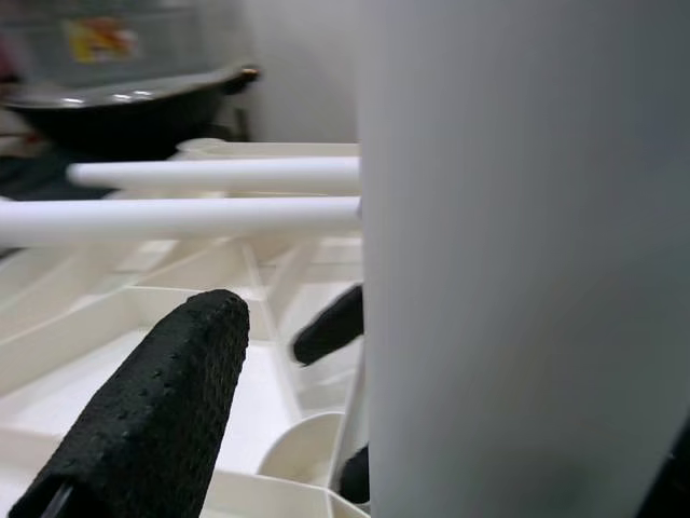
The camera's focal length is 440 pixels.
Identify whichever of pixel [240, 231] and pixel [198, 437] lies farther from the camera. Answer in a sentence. In terms of distance to the camera, between pixel [240, 231] and pixel [198, 437] the larger belongs to pixel [240, 231].
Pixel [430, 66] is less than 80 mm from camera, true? yes
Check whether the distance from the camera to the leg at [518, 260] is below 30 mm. no
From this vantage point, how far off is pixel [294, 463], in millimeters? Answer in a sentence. From where the picture was taken, pixel [294, 463] is about 203 mm away.
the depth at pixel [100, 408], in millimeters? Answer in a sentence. Along the camera's viewing axis, pixel [100, 408] is 62 mm out.
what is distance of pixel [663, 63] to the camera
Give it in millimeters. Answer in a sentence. The depth of pixel [663, 63] is 40 mm.
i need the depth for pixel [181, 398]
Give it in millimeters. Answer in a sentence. The estimated depth of pixel [181, 398] from the camera is 66 mm.
